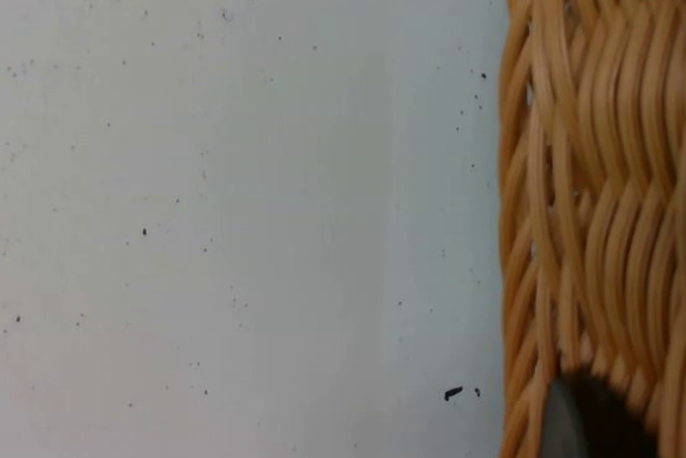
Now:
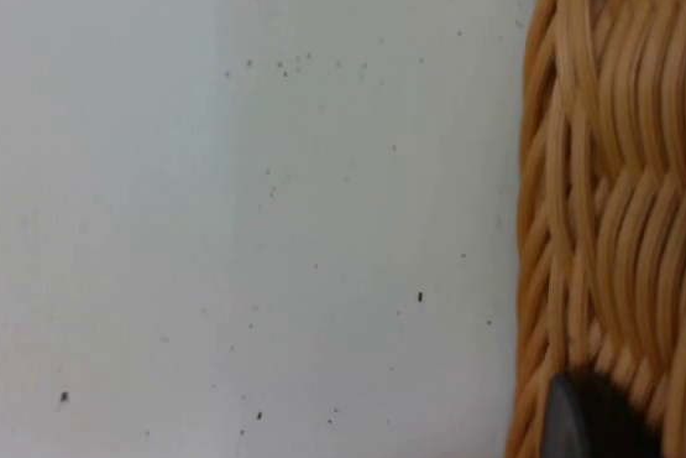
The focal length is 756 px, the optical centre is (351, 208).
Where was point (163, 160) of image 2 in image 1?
out of view
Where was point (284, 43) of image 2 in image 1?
[9, 53]
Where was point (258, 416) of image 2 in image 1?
[15, 319]
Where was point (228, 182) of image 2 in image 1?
out of view
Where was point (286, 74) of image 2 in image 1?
[12, 75]
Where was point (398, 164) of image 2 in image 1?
[112, 135]
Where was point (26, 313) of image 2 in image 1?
out of view
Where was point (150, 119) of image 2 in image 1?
out of view
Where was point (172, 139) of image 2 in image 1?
out of view
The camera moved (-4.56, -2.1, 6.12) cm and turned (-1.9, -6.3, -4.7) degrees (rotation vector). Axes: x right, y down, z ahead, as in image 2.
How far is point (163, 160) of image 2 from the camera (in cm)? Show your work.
In image 1: out of view, so can't triangulate
Estimated depth: about 11.7 cm
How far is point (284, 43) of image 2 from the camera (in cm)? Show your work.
In image 1: (9, 53)
Lens distortion: small
Without the rotation = (9, 53) rotated by (1.9, 6.3, 4.7) degrees = (117, 10)
Parallax in x = 117 - 284 = -167 px
Pixels from centre = 117 - 351 = -234 px
Depth = (focal length * move right - pixels from centre * move ahead) / parallax = (756 * (-4.56) - (-234) * 6.12) / (-167) = (-3447.36 - (-1432.08)) / (-167) = -2015.28 / (-167) = 12.1 cm
